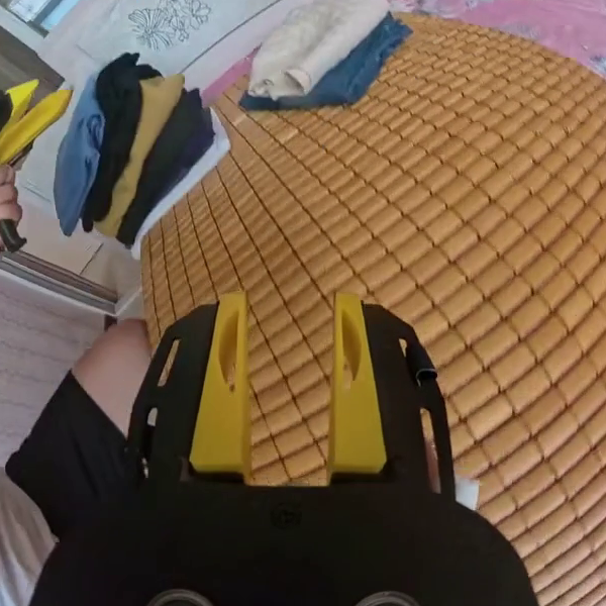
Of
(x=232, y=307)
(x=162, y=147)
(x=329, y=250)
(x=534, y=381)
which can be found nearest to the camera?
(x=232, y=307)

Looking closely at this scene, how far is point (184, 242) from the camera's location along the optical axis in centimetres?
43.9

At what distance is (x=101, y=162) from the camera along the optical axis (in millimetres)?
315

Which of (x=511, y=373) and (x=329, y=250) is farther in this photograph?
(x=329, y=250)

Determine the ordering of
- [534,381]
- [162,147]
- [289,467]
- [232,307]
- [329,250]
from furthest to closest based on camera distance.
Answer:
[162,147] > [329,250] > [289,467] > [534,381] > [232,307]

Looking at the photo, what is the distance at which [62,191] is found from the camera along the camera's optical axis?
377 millimetres

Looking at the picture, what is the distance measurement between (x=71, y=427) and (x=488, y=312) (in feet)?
1.758

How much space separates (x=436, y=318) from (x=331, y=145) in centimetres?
27.5

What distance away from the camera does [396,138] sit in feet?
1.014

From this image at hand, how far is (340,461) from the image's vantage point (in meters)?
0.061

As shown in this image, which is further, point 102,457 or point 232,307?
point 102,457

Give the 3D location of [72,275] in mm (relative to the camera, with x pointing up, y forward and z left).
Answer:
(155, 1336, 1364)

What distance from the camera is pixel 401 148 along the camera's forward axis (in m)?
0.300

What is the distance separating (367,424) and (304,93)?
48.9 centimetres

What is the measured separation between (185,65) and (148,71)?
44.4 centimetres

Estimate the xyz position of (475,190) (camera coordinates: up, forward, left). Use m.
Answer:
(0.111, 0.243, -0.175)

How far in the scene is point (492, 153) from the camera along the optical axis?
24.4 centimetres

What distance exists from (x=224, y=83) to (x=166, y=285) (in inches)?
25.59

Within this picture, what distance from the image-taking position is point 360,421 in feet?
0.226

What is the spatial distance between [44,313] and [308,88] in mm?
1610

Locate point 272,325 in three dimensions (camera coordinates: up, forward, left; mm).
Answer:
(-24, 297, 32)

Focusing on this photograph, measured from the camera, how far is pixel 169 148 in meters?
0.386

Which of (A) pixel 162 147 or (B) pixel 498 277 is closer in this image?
(B) pixel 498 277
